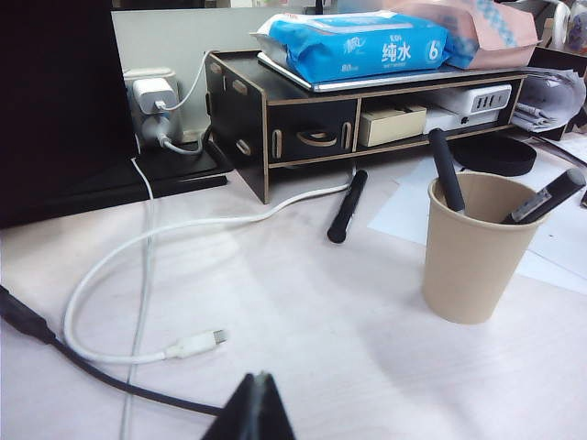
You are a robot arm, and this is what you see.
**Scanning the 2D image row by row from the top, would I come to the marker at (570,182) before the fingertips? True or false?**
true

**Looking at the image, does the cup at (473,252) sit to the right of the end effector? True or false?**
true

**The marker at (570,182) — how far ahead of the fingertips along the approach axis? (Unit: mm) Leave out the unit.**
144

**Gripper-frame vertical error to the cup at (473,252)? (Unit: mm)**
down by 68

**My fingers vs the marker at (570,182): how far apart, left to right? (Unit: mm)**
right by 152

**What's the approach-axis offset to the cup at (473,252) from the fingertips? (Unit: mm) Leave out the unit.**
161

